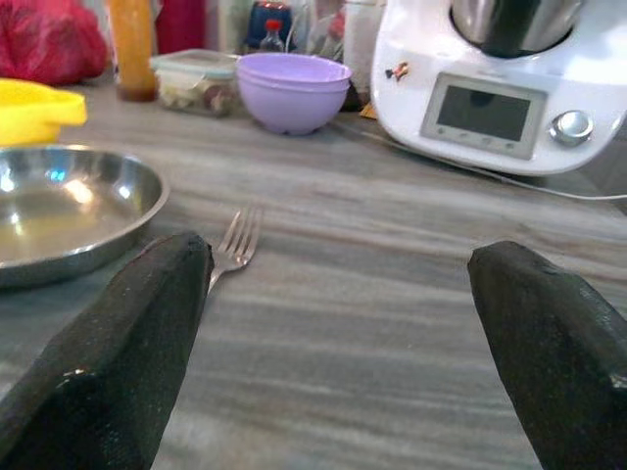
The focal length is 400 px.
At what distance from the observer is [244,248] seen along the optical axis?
26.5cm

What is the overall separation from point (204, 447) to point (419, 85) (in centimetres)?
43.5

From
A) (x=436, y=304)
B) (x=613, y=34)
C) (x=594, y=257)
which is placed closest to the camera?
(x=436, y=304)

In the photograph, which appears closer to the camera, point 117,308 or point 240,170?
point 117,308

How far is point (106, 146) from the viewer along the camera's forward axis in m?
0.39

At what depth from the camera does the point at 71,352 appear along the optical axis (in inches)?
2.24

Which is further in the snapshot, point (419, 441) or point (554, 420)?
point (419, 441)

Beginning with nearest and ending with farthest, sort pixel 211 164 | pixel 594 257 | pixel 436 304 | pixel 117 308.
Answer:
pixel 117 308 < pixel 436 304 < pixel 594 257 < pixel 211 164

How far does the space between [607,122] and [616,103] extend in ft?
0.08

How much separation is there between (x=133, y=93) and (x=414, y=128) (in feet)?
1.23

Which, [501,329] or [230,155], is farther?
[230,155]

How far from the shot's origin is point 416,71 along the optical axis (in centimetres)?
46.7

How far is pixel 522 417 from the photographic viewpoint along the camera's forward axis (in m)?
0.08

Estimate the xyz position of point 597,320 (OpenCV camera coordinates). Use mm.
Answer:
(46, 15, 63)

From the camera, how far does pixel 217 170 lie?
14.76 inches

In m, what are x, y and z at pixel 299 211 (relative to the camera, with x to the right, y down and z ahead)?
(-0.010, -0.013, 0.325)

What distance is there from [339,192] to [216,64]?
282mm

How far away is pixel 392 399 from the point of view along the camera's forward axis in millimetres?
178

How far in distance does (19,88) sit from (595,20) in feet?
1.94

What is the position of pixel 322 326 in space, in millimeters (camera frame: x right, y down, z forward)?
(6, 54, 213)

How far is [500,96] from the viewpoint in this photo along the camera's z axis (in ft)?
1.44

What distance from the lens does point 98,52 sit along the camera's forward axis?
578 mm

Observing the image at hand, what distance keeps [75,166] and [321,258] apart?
0.649 ft
